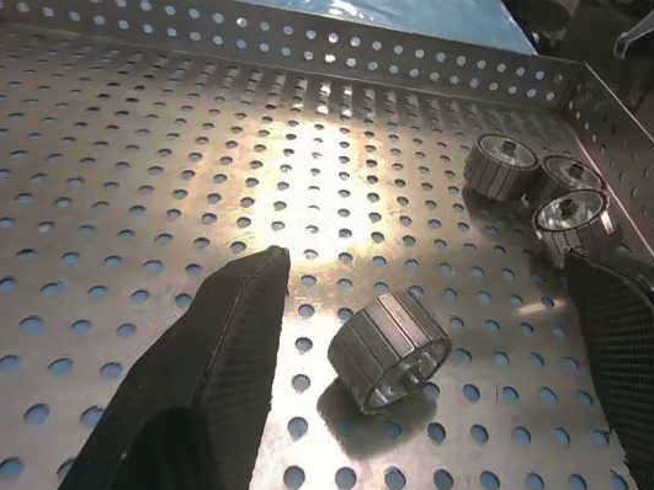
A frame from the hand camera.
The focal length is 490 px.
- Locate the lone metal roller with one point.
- (391, 351)
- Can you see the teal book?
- No
